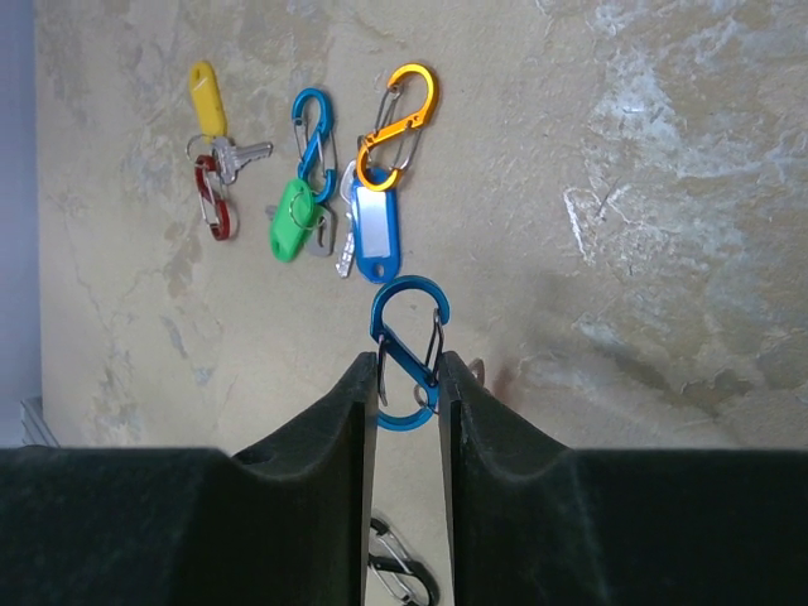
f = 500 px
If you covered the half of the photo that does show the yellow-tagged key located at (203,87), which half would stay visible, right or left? right
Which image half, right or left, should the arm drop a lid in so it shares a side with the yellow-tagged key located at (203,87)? left
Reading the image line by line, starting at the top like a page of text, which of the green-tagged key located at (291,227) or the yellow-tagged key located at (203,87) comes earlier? the yellow-tagged key
